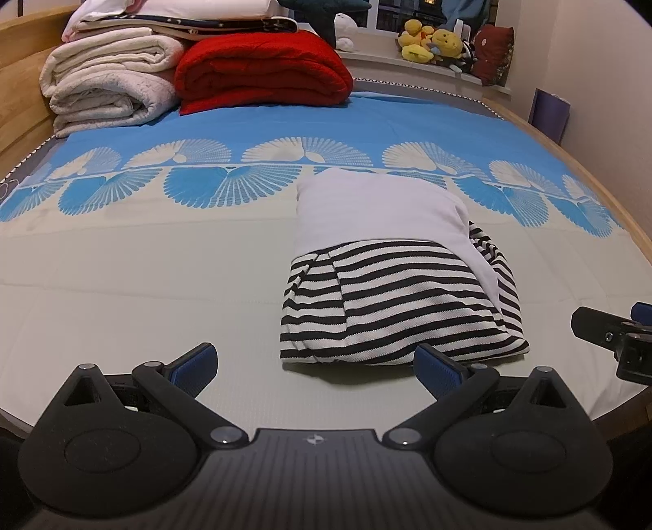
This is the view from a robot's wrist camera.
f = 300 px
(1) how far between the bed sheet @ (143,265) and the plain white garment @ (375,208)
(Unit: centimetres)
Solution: 32 cm
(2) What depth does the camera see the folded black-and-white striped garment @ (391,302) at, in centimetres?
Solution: 28 cm
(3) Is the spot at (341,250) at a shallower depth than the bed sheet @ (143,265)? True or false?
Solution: true
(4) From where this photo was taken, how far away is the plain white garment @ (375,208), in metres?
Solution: 0.35 m
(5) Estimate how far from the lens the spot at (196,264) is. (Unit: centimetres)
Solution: 38 cm
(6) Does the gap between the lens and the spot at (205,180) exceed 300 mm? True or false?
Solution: true
